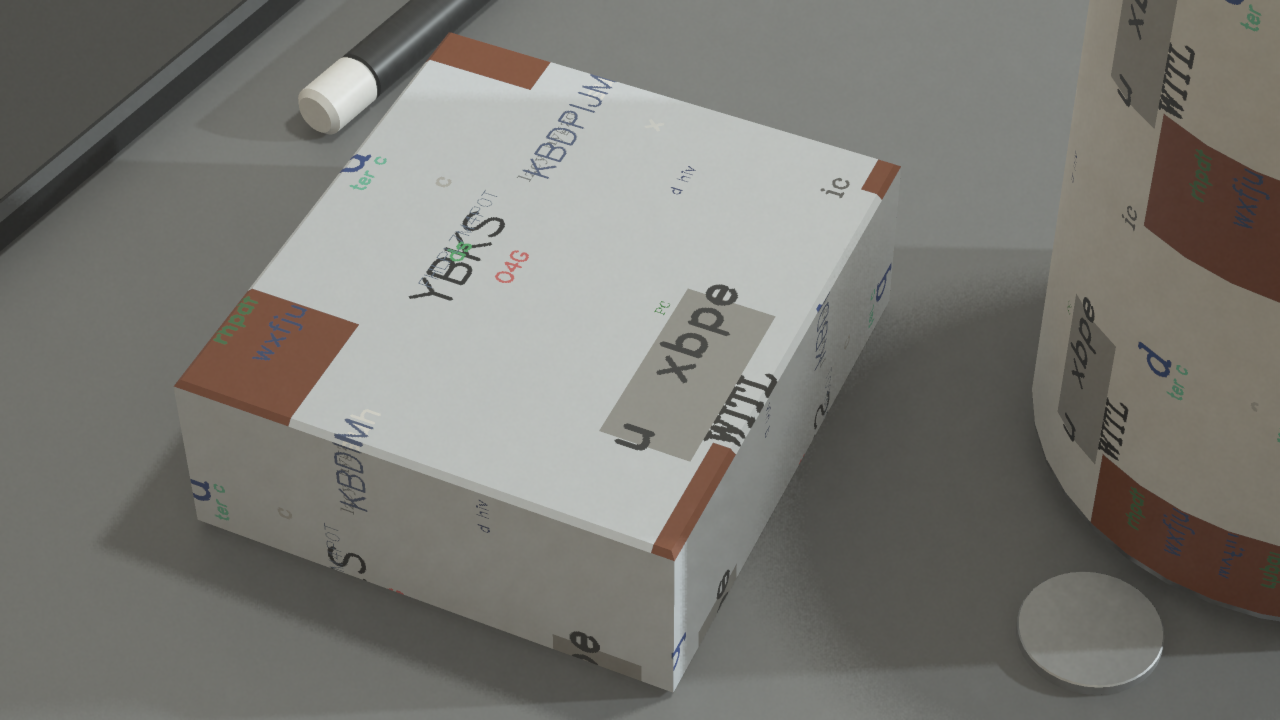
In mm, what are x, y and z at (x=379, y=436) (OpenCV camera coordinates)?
(-33, 10, 350)

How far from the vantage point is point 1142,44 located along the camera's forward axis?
1.040ft

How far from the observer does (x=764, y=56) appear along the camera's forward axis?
44.5 cm

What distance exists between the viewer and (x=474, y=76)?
0.398 meters

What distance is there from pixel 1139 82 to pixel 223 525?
0.138 meters

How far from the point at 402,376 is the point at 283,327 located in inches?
0.73

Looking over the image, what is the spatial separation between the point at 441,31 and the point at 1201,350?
155mm

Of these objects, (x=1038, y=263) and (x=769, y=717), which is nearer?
(x=769, y=717)

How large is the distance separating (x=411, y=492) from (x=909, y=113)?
124 millimetres

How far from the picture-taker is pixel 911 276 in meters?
0.410

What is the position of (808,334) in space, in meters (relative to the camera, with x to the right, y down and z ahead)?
(0.022, -0.003, 0.366)

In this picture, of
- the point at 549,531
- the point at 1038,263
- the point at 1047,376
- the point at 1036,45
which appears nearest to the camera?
the point at 549,531

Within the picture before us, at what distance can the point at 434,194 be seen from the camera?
1.251 ft

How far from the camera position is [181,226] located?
0.418 metres

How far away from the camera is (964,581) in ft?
1.215

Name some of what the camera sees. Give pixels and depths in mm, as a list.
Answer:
- box [545, 354]: 360 mm

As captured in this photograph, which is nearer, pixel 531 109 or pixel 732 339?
pixel 732 339

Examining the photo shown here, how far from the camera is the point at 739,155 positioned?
0.387m
